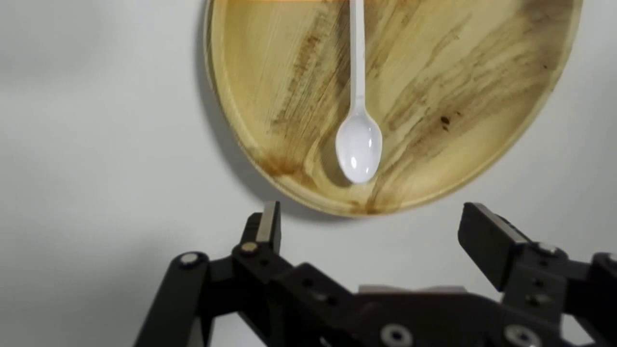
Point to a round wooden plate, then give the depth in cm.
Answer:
[433, 164], 31.1 cm

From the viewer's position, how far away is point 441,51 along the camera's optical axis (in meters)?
0.275

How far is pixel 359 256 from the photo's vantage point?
39.3 centimetres

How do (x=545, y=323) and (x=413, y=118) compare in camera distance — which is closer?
(x=545, y=323)

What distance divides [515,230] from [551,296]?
4.8 centimetres

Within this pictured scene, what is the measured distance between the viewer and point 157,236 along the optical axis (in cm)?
31.6

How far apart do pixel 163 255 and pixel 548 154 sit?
42.9 centimetres

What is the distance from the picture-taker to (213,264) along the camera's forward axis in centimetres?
11.5

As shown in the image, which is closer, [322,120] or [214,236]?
[322,120]

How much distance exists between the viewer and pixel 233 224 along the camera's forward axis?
33.3 centimetres

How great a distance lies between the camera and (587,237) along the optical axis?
50.0 centimetres

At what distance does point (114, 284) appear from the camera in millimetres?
324

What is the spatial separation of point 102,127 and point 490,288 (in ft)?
1.625

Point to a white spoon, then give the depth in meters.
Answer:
[358,144], 0.289 meters

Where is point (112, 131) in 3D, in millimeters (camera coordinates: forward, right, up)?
(269, -150, 34)

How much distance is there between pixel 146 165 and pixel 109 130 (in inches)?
1.48

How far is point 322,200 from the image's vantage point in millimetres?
293

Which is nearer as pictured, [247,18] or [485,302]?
[485,302]

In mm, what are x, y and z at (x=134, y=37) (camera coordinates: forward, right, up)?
(248, -123, 97)
